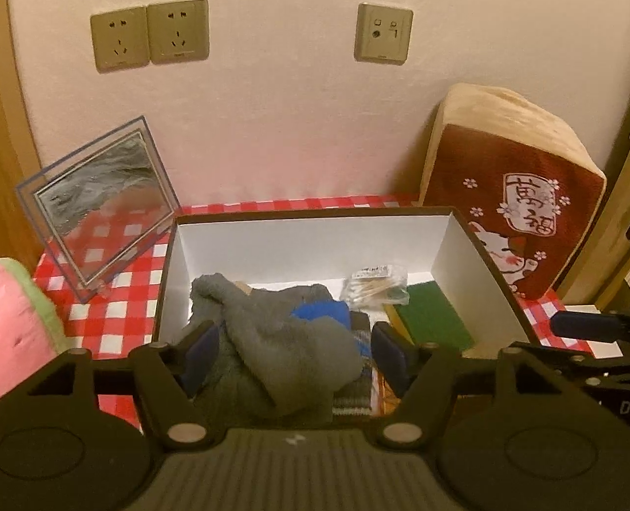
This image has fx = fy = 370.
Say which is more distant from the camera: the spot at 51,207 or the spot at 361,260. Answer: The spot at 361,260.
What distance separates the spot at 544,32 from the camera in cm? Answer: 48.7 cm.
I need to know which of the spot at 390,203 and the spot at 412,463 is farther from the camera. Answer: The spot at 390,203.
